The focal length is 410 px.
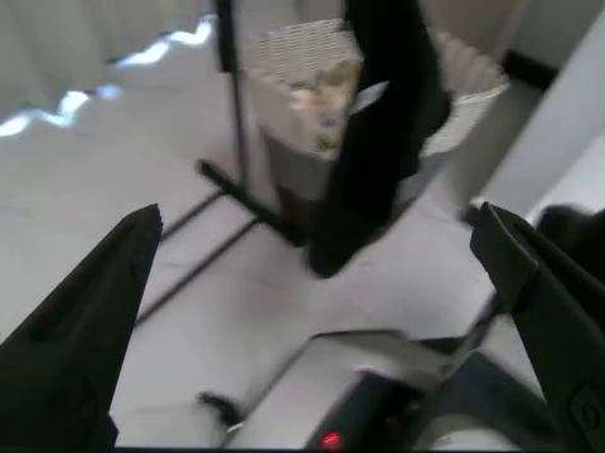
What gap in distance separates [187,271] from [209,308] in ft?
0.401

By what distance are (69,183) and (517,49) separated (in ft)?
5.226

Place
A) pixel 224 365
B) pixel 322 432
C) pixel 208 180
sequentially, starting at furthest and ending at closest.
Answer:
pixel 208 180
pixel 224 365
pixel 322 432

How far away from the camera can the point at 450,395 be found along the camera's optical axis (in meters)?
0.450

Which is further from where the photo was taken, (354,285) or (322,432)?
(354,285)

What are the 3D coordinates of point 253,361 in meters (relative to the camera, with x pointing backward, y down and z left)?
(-0.927, 0.307, 0.109)

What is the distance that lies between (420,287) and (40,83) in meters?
1.291

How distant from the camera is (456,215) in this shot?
1200 mm

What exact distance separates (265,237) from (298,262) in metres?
0.119

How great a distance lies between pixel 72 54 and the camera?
127.5cm

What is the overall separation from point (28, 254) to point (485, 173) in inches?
52.30

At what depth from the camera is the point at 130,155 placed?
1256mm

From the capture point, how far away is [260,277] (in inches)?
41.38

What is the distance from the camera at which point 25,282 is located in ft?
3.242

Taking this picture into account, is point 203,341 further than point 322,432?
Yes

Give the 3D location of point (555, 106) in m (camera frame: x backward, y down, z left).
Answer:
(-0.822, -0.234, -0.491)

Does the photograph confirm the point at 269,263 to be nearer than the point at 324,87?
No

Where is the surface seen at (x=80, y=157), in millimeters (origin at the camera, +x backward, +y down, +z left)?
(-1227, -209, 676)

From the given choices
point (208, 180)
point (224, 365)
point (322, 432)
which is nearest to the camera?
point (322, 432)

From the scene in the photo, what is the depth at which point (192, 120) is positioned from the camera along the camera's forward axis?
53.89 inches

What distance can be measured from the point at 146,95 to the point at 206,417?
1.084 meters

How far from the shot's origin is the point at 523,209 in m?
1.029

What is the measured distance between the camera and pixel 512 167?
0.985 m
